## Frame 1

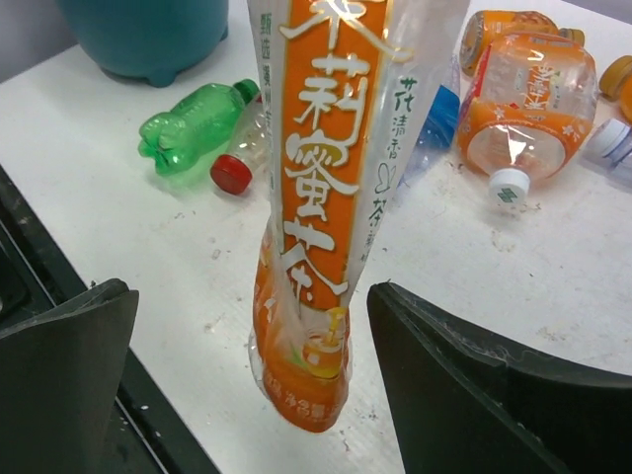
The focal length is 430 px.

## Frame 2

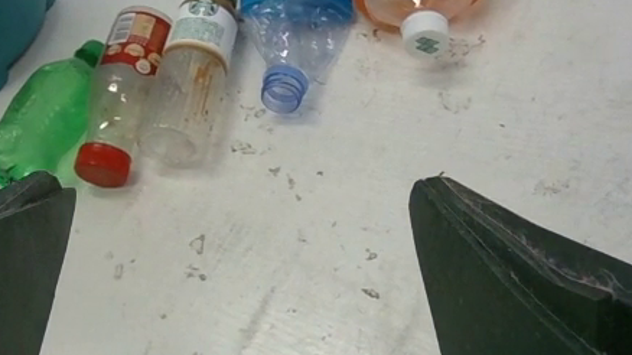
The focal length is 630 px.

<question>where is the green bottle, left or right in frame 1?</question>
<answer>left</answer>
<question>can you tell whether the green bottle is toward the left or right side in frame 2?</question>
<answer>left</answer>
